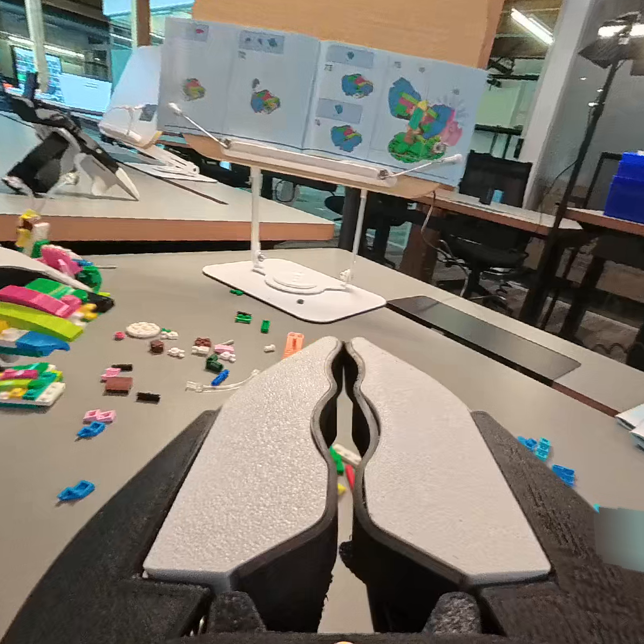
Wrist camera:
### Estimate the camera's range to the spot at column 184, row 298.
52.3 centimeters

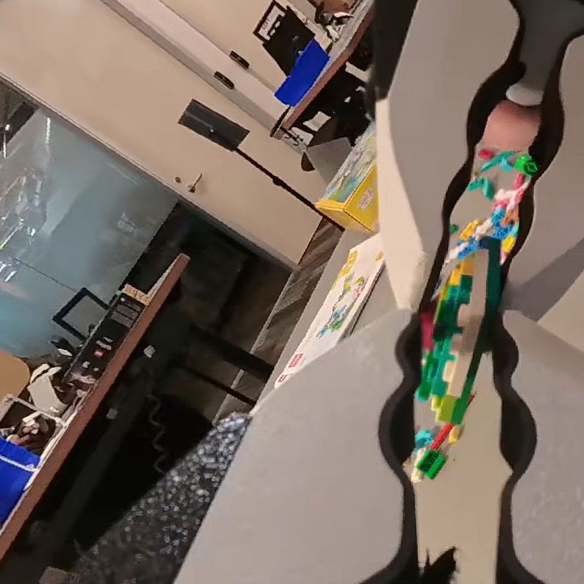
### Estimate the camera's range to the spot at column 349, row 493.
7.9 centimeters

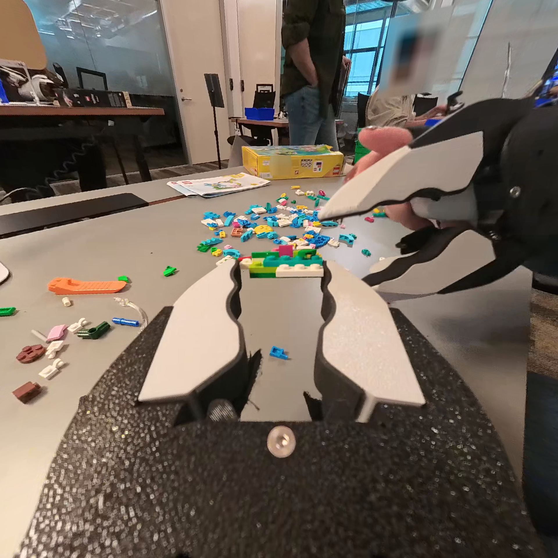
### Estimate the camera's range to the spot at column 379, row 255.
34.2 centimeters

